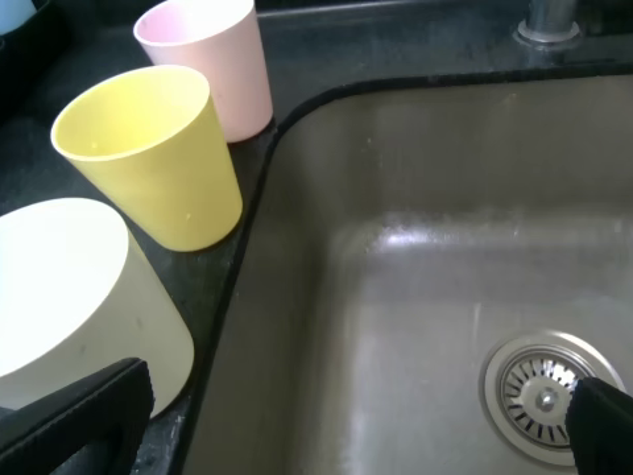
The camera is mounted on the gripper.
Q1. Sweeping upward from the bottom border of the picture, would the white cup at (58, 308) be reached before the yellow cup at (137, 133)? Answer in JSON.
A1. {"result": "yes"}

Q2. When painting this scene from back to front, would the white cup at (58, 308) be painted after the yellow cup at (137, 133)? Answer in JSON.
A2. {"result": "yes"}

